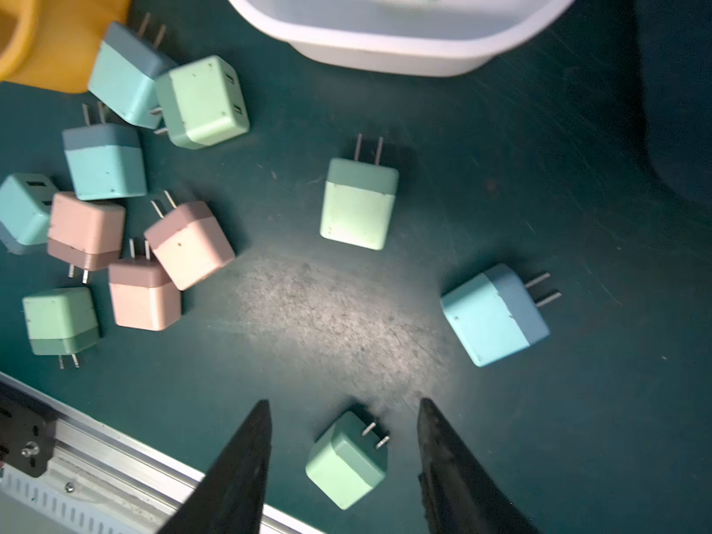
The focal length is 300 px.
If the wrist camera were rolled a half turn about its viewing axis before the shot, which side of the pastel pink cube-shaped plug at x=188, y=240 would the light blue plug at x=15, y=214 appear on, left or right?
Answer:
Right.
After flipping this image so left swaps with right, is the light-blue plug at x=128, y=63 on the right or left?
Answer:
Right.
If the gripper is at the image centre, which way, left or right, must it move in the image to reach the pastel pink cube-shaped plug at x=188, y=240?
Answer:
Left.
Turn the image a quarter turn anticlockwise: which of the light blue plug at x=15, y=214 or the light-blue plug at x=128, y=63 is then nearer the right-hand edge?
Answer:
The light blue plug.
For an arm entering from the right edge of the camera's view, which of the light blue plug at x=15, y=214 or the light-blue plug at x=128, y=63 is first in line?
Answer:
The light-blue plug.
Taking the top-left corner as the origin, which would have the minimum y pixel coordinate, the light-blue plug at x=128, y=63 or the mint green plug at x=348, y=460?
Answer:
The light-blue plug.
